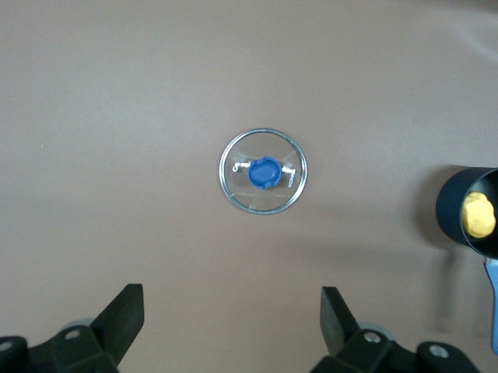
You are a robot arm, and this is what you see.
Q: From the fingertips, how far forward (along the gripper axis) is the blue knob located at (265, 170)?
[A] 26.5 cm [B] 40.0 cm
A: [B]
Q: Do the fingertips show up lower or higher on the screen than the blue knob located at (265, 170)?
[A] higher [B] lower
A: [B]
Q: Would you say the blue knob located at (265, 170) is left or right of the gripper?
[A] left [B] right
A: [B]
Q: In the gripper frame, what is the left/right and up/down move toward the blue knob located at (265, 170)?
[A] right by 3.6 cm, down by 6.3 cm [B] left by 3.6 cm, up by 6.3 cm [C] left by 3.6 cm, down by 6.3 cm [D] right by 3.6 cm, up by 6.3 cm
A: [D]
